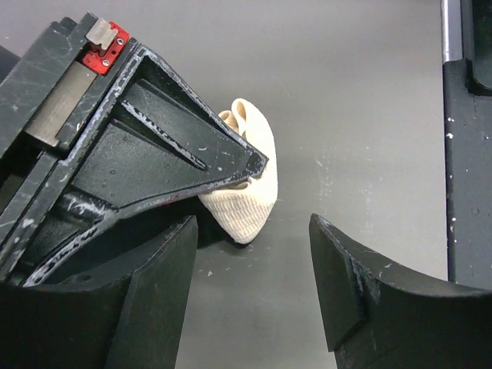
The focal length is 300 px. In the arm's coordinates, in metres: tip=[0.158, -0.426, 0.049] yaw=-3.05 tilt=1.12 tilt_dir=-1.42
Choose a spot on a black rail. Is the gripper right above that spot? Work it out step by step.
Black rail: at (467, 154)
Going straight down, the gripper lands at: (253, 225)
Gap right in the picture: about 0.124 m
Gap up in the picture: about 0.043 m
Picture right, in the arm's axes = (cos(yaw), sin(yaw)) = (cos(-3.05), sin(-3.05)) = (-0.996, -0.091)
Picture up, in the arm's axes = (-sin(yaw), cos(yaw)) = (0.091, -0.996)
Move = gap right * picture right + gap up * picture up = 0.124 * (-0.996, -0.091) + 0.043 * (0.091, -0.996) = (-0.120, -0.054) m
Goal = tip + move = (0.158, -0.426) + (-0.120, -0.054) = (0.038, -0.480) m
Length of the move = sqrt((-0.120)^2 + (-0.054)^2) = 0.132 m
Lined up (within 0.02 m)? 0.132 >= 0.02, so no
